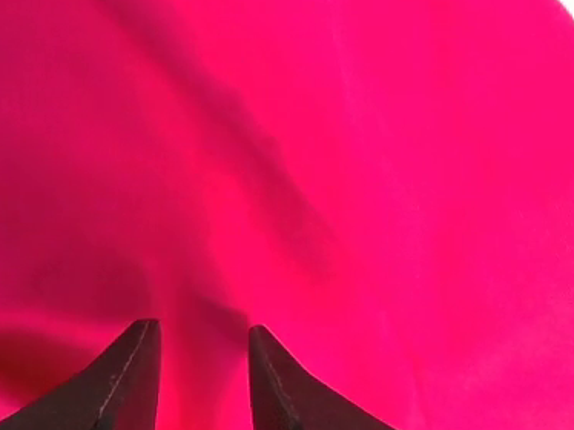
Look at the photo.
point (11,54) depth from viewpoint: 4.5 inches
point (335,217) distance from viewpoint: 5.8 inches
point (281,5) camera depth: 4.8 inches
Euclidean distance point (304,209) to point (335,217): 0.3 inches
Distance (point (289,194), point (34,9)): 2.6 inches
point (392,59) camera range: 5.3 inches
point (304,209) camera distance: 5.8 inches
